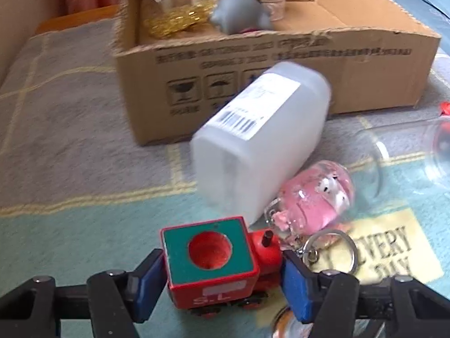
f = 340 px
<question>The white plastic container at [259, 140], length end to end?
A: 9.8 cm B: 3.8 cm C: 6.1 cm D: 2.4 cm</question>
<answer>A</answer>
<question>Check which of the white plastic container at [259, 140] and the box at [374, 54] is farther from the camera.
A: the white plastic container B: the box</question>
<answer>B</answer>
